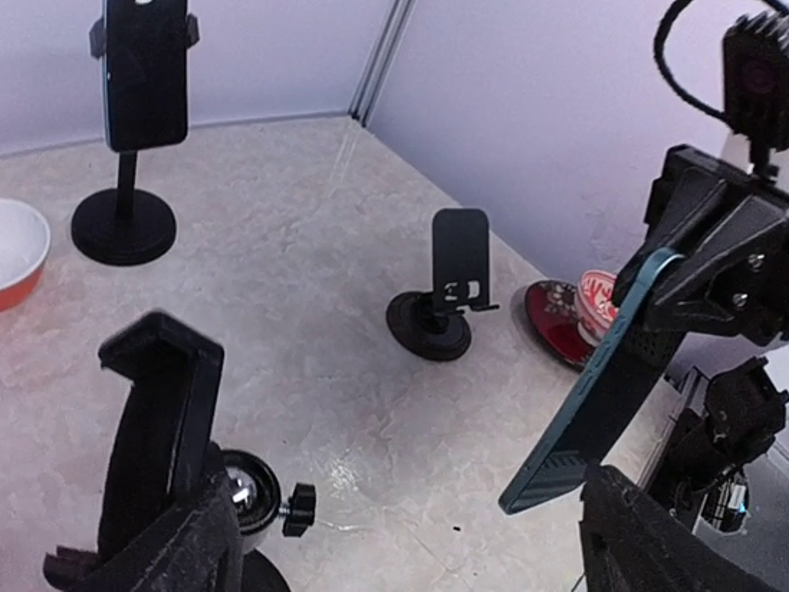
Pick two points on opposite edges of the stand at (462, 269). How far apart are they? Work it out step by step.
Physical size ≈ 14.7 cm
Opposite edges: (418, 354), (488, 220)
Size in the image = √((488 - 418)² + (354 - 220)²) = 151 px
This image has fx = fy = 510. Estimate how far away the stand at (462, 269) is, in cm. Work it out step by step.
Depth = focal length · physical size / size in the image = 510 · 14.7 / 151 = 49.6 cm
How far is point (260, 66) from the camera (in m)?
0.72
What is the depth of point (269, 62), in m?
0.73
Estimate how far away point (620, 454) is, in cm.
47.1
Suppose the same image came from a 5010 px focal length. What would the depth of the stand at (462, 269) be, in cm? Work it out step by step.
Depth = focal length · physical size / size in the image = 5010 · 14.7 / 151 = 487.7 cm
